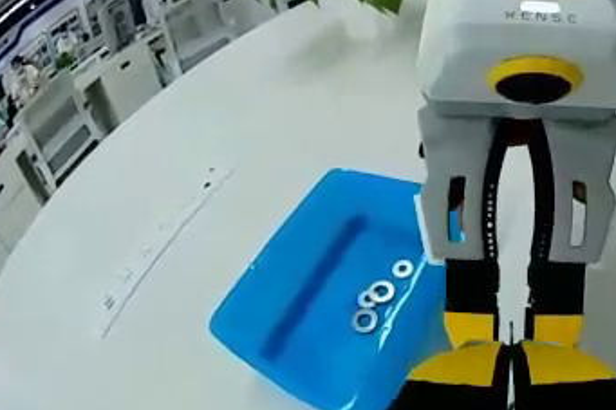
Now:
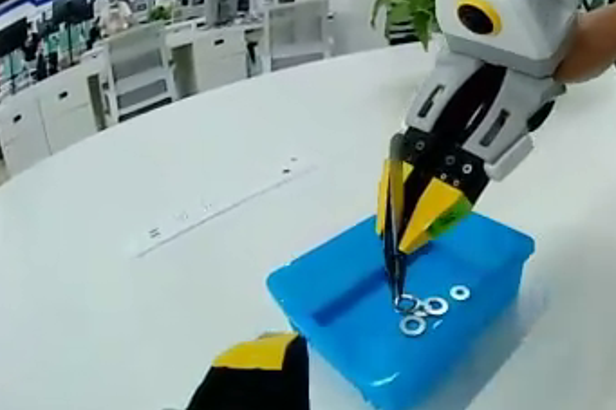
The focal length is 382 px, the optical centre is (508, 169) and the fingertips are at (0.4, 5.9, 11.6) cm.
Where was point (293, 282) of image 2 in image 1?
[237, 315]
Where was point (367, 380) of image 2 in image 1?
[337, 406]
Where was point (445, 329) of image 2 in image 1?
[401, 316]
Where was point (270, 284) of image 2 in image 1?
[214, 328]
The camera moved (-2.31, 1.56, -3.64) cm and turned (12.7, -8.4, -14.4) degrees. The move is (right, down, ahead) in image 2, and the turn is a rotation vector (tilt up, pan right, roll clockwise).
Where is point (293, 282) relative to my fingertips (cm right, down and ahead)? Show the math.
Same point in image 1: (237, 315)
Lens distortion: large, but it has little effect on this depth
Corrected for the turn = (237, 315) rotated by (-12.7, 8.4, 14.4) degrees = (257, 333)
Parallax in y = 333 - 282 = 51 px
Pixels from centre = 333 - 169 = 164 px
Depth = (focal length × move down - pixels from centre × move ahead) / parallax = (382 × 1.56 - 164 × (-3.64)) / 51 = (595.92 - (-596.96)) / 51 = 1192.88 / 51 = 23.4 cm
Right of the camera ≈ -15.4 cm
Down from the camera ≈ 8.1 cm
From the fingertips = (right, down, depth) - fingertips = (-15.4, 8.1, 23.4) - (0.4, 5.9, 11.6) = (-15.8, 2.2, 11.8) cm
Between the fingers? no
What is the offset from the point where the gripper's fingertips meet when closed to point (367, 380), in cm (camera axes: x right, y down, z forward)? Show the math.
Same point in image 1: (337, 406)
Lens distortion: too large to triangulate
Depth by eye ≈ 16.4 cm
Right of the camera ≈ -7.2 cm
Down from the camera ≈ 10.8 cm
From the fingertips = (right, down, depth) - fingertips = (-7.2, 10.8, 16.4) - (0.4, 5.9, 11.6) = (-7.6, 4.9, 4.8) cm
Between the fingers? no
